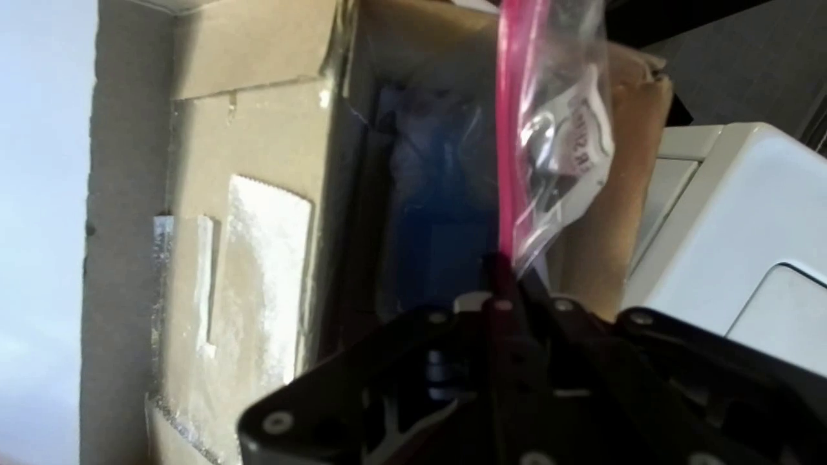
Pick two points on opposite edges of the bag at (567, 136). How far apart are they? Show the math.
True span ≈ 3.5 cm
Edges: (496, 138), (611, 135)
Span in pixels = √((611 − 496)² + (138 − 135)²) = 115 px
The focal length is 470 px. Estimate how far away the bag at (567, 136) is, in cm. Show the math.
Distance from the camera = focal length × true span / span in pixels = 470 × 3.5 / 115 = 14.3 cm
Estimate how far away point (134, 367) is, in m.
0.216
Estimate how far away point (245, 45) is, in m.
0.165
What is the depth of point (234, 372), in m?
0.177
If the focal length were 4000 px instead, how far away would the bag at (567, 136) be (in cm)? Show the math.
Distance from the camera = focal length × true span / span in pixels = 4000 × 3.5 / 115 = 121.7 cm
